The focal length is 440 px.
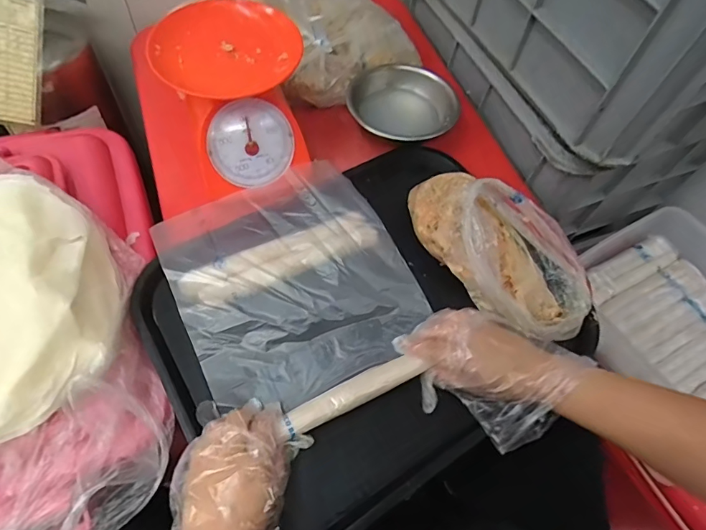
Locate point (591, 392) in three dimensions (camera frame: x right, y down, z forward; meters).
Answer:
(0.200, 0.107, 0.381)

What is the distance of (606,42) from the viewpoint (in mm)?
475

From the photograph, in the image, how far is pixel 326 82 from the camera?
0.624m

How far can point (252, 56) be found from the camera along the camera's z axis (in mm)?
500

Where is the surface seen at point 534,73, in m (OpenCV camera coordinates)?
(0.233, -0.247, 0.583)

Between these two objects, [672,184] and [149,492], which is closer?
[149,492]

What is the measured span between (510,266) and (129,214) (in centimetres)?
46.5

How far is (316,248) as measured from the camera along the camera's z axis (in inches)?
20.10

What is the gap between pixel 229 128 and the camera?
532 millimetres

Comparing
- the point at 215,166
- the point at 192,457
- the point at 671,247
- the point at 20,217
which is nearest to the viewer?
the point at 192,457

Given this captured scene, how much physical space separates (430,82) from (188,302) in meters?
0.448

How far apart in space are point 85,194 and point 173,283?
0.180 metres

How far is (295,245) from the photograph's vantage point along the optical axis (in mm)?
512

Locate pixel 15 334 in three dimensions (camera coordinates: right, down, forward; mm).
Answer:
(-291, 60, 370)

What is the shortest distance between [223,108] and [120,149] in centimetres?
18.9

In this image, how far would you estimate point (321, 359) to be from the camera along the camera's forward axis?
0.473m

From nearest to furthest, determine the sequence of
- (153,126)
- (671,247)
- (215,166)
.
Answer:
(215,166) < (153,126) < (671,247)

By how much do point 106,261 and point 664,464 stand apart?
0.533 metres

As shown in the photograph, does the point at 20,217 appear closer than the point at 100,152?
Yes

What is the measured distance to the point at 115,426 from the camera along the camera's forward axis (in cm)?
40.1

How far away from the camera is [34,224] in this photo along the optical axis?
421mm

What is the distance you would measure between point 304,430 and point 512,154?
1.634ft

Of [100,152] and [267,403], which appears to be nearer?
[267,403]
